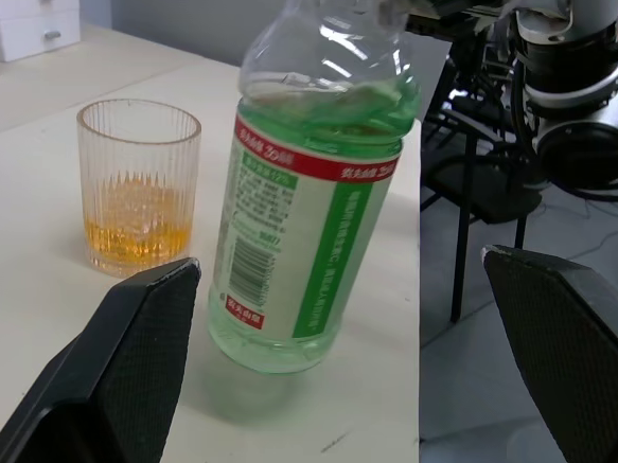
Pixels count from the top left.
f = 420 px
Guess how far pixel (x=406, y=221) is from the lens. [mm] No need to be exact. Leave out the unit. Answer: 391
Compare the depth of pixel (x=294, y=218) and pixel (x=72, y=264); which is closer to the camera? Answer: pixel (x=294, y=218)
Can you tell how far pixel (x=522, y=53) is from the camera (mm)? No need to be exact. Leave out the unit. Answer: 292
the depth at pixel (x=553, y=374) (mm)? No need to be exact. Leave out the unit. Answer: 75
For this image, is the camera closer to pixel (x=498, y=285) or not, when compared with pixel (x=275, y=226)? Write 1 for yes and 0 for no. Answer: 1
